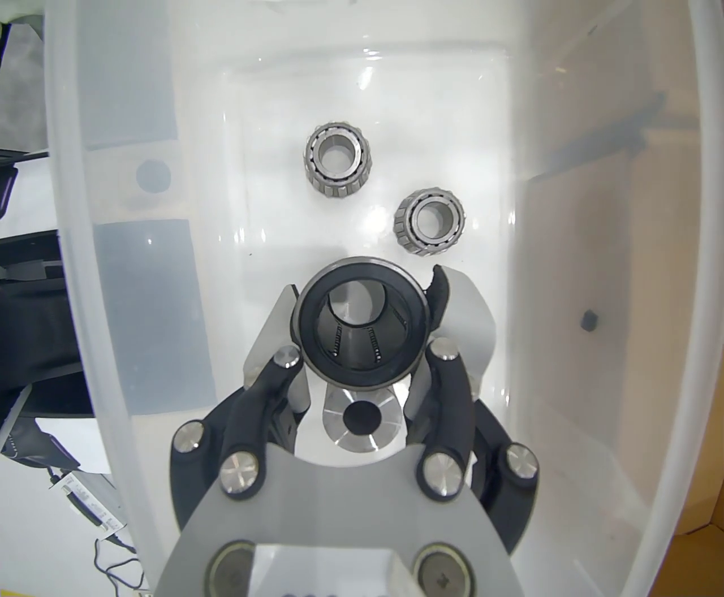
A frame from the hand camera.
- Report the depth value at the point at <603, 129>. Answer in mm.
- 101 millimetres
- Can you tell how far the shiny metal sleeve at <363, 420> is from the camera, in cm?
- 12.6 centimetres
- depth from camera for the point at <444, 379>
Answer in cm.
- 7.8 centimetres
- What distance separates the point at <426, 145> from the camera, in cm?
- 15.5 centimetres
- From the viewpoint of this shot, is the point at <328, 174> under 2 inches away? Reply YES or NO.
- NO
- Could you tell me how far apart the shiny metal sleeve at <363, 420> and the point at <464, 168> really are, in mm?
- 149 millimetres
